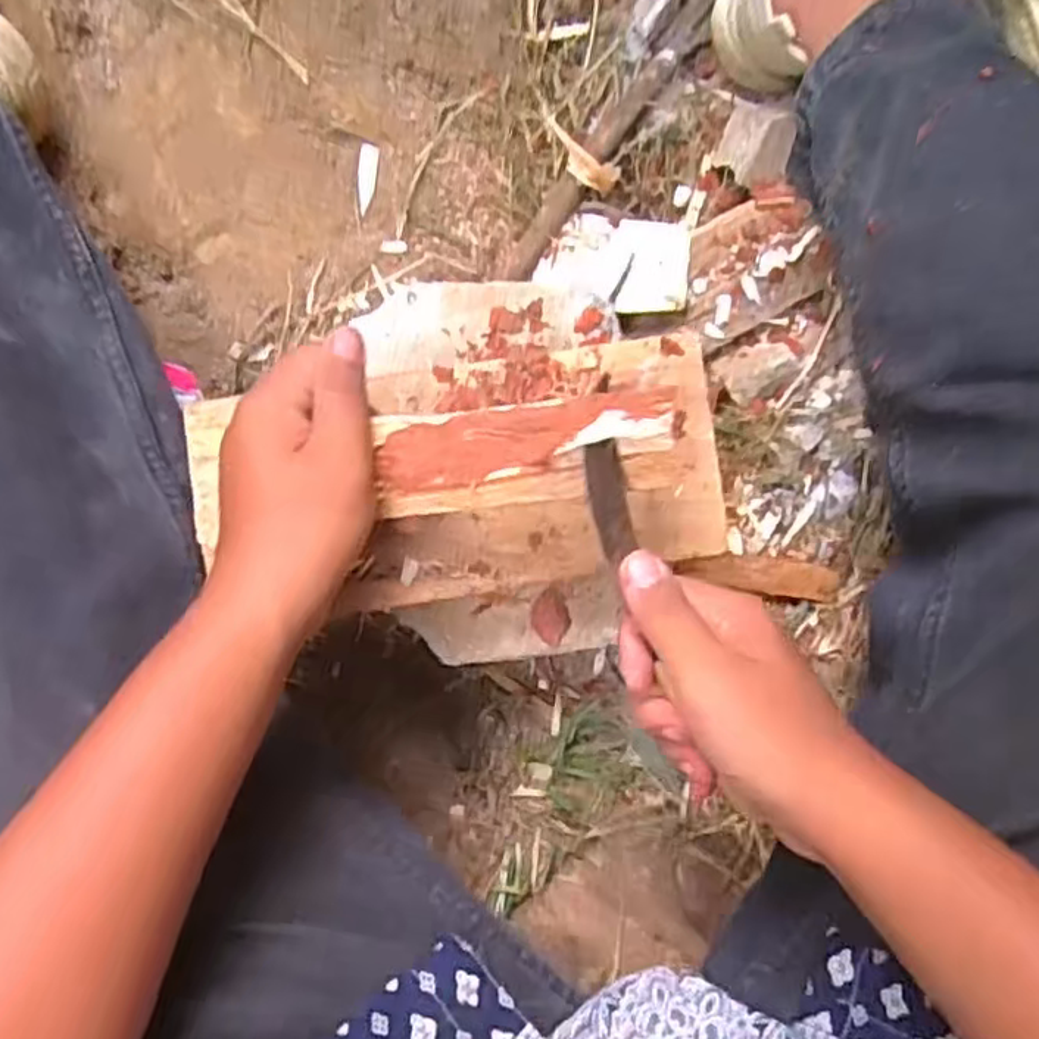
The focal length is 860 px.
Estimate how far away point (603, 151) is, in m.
0.57
